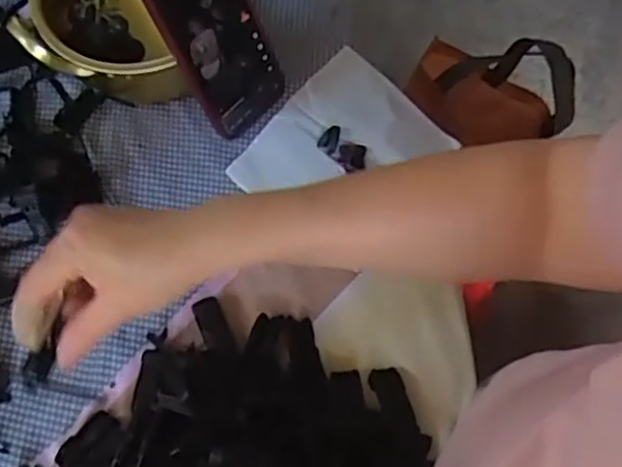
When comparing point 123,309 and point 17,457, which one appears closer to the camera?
point 123,309

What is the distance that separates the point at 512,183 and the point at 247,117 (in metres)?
0.28

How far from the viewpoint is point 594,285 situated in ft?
1.26

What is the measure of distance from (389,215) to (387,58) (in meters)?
1.38

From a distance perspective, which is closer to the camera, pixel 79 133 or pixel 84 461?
pixel 84 461

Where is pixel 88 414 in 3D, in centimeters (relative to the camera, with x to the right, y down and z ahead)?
(-16.5, 13.4, 50.6)

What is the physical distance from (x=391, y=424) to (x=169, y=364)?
0.542 ft

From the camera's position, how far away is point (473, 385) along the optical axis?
0.52 meters

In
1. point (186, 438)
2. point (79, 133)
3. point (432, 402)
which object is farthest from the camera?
point (79, 133)

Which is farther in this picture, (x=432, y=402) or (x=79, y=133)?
(x=79, y=133)

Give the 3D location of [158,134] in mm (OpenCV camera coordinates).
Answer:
(-132, -85, 586)

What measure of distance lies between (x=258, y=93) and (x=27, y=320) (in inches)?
11.35

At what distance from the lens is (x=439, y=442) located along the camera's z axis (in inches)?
19.87

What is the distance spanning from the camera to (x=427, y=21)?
166.7 centimetres

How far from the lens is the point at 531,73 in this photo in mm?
955

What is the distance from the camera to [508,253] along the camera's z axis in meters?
0.38

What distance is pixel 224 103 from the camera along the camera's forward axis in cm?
56.2

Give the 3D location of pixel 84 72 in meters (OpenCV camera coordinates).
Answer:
(-0.181, -0.129, 0.537)

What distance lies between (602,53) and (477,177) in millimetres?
1424

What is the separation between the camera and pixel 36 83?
59.5 cm

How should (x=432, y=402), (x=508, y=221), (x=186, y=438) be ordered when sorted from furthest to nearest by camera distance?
(x=432, y=402) → (x=186, y=438) → (x=508, y=221)

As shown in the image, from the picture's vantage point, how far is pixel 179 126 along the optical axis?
59.1cm

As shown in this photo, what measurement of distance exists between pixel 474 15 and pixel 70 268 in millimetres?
1496
